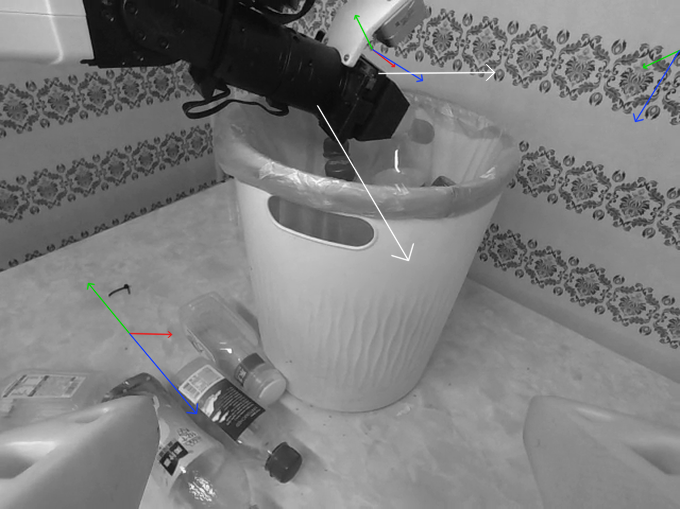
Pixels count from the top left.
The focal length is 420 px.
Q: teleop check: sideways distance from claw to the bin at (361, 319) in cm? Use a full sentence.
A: The sideways correction needed to align the end effector with the bin at (361, 319) is 2.0cm to the right.
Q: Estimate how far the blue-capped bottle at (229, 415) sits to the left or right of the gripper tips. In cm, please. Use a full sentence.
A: The sideways correction needed to align the end effector with the blue-capped bottle at (229, 415) is 10.8cm to the left.
